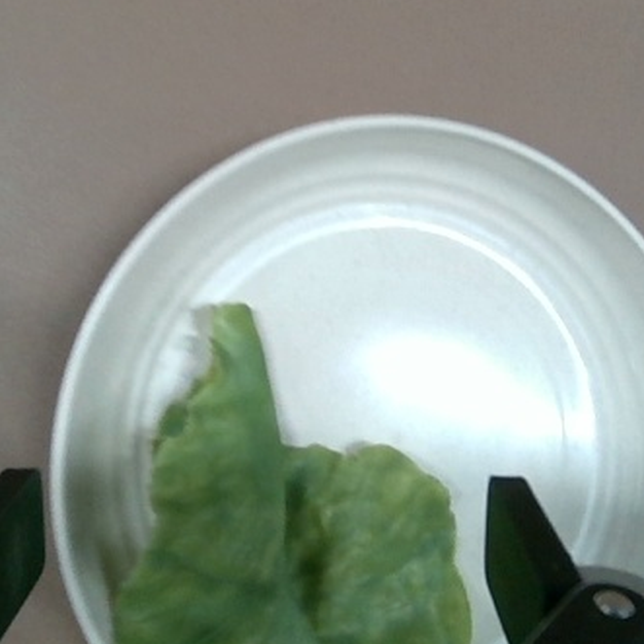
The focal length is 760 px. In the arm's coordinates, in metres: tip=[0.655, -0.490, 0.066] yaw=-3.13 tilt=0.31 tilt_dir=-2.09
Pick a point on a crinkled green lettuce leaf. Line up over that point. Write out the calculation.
Crinkled green lettuce leaf: at (290, 549)
Spot straight below the gripper: (249, 479)
Gap right in the picture ≈ 0.013 m
Gap up in the picture ≈ -0.022 m
Picture right, in the arm's axes = (cos(yaw), sin(yaw)) = (cos(-3.13), sin(-3.13)) = (-1.000, -0.012)
Picture up, in the arm's axes = (-sin(yaw), cos(yaw)) = (0.012, -1.000)
Move = gap right × picture right + gap up × picture up = 0.013 × (-1.000, -0.012) + (-0.022) × (0.012, -1.000) = (-0.013, 0.022) m
Target = tip + move = (0.655, -0.490) + (-0.013, 0.022) = (0.642, -0.468) m
Distance to move = √((-0.013)² + 0.022²) = 0.026 m
Lined up to begin with (within 0.02 m)? 0.026 ≥ 0.02, so no
